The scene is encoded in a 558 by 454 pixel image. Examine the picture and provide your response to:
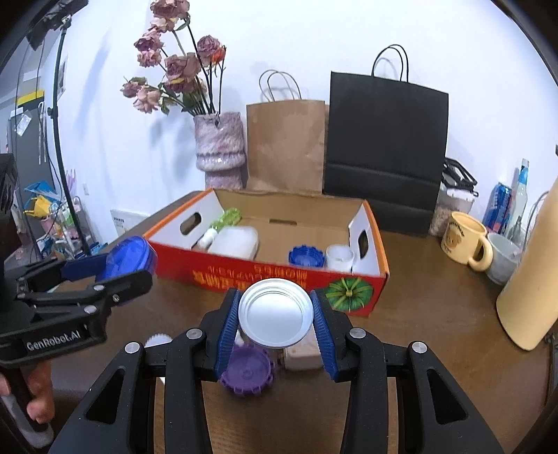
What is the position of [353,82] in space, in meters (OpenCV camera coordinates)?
(0.148, -0.295, 0.314)

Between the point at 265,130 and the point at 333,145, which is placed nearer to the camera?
the point at 333,145

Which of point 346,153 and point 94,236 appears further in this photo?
point 94,236

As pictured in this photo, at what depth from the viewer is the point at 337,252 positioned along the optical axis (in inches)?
12.67

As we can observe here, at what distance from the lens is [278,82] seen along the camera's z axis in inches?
17.32

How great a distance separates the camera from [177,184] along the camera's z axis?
2.335 feet

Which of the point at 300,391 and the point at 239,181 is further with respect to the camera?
the point at 239,181

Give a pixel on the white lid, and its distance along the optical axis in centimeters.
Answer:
[275, 313], 10.2 centimeters

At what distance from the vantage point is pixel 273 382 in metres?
0.17

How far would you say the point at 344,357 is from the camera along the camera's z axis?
0.07m

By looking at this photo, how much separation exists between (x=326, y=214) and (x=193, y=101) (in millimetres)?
420

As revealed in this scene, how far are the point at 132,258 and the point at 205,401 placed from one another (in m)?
0.14

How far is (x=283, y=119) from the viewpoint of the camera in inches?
17.34

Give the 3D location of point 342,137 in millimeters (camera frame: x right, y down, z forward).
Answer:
(131, -194, 372)

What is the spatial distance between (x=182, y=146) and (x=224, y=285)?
573mm

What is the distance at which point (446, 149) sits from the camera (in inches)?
14.52

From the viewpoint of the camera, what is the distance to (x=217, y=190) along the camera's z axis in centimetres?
44.8

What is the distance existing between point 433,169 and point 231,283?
42.2 centimetres

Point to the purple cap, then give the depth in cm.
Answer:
[246, 369], 17.1 cm
